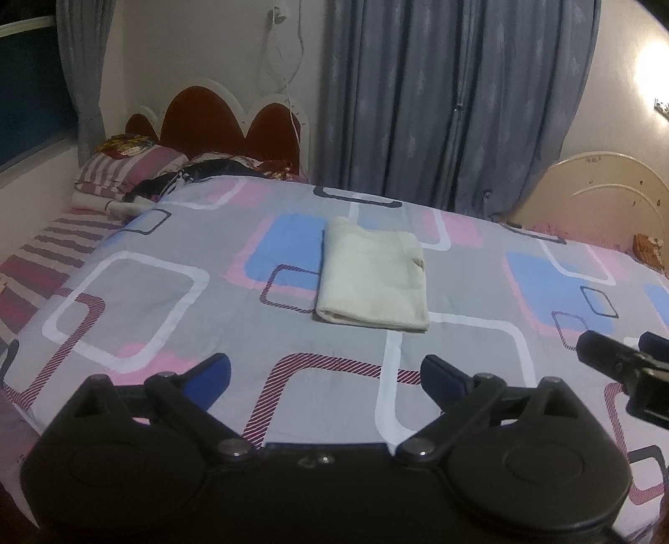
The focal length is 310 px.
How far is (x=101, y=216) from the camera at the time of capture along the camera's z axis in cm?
120.8

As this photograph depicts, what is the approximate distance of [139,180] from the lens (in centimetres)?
122.0

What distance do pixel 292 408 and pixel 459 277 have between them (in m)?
0.408

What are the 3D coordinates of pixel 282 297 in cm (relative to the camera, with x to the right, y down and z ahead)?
(-7.5, 2.0, 48.7)

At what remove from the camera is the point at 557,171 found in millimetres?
1310

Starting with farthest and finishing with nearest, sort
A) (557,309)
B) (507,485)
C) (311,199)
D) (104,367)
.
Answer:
(311,199), (557,309), (104,367), (507,485)

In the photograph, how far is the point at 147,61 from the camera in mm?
1331

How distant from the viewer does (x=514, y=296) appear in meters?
0.535

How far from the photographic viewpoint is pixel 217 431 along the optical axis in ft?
0.214

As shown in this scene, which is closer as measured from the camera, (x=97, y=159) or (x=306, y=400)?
(x=306, y=400)

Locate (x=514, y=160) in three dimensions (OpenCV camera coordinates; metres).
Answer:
(0.944, -0.637, 1.309)

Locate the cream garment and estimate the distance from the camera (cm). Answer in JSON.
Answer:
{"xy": [373, 279], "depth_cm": 50.0}

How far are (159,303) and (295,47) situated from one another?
1535 millimetres

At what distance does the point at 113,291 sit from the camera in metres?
0.433

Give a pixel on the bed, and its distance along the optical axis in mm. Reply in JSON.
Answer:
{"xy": [167, 301], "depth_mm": 440}

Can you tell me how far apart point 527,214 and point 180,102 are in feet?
6.950

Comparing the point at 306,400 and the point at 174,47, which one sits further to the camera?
the point at 174,47

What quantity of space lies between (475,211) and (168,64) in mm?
1994

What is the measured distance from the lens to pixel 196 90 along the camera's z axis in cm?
142.2
